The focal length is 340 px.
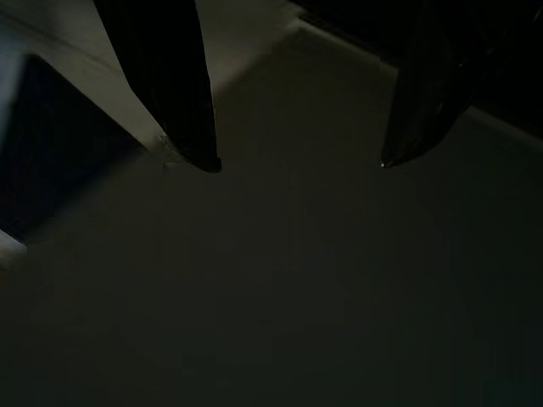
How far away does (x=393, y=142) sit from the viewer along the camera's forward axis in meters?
0.101

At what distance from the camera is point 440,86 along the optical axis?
0.242ft

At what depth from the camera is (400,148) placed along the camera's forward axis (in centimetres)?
9.8

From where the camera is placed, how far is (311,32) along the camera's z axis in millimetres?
604

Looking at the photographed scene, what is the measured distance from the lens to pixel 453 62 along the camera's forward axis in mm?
68

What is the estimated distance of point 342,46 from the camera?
0.595 m

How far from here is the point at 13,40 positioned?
85.9 cm

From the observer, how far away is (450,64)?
6.9 cm

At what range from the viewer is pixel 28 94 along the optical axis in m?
0.907
